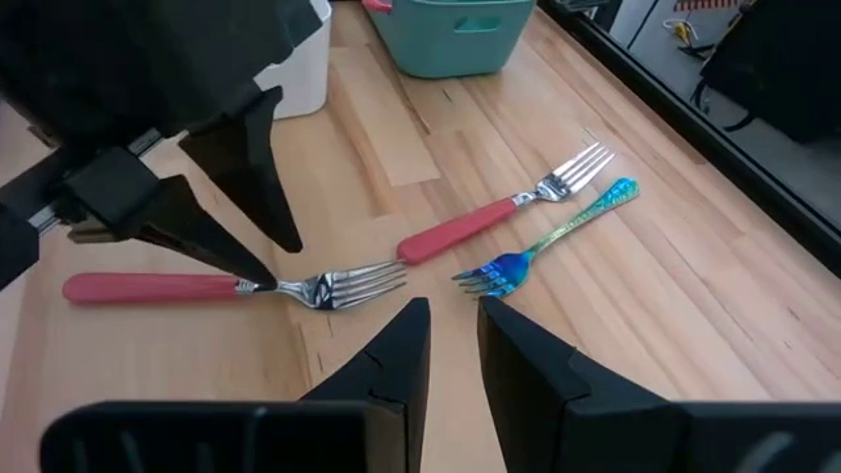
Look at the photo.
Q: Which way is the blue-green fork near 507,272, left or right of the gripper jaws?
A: My answer: right.
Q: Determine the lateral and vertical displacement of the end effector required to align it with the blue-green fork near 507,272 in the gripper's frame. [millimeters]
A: Go 48 millimeters right and 63 millimeters down.
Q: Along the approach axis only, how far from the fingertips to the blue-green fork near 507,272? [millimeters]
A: Close to 159 millimeters.
